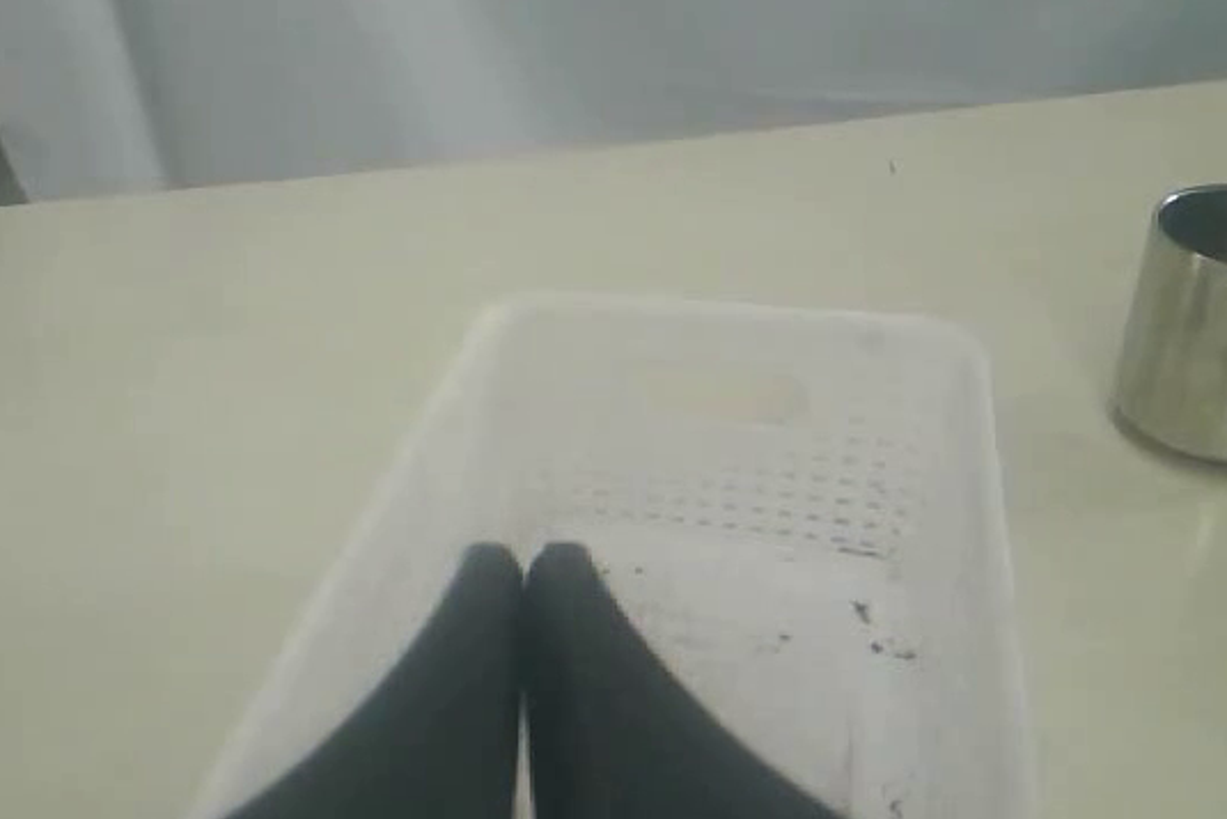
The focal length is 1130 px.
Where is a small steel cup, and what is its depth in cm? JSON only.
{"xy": [1196, 345], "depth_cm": 37.5}
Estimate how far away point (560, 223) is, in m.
0.609
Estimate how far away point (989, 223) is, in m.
0.575
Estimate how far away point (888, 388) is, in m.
0.363
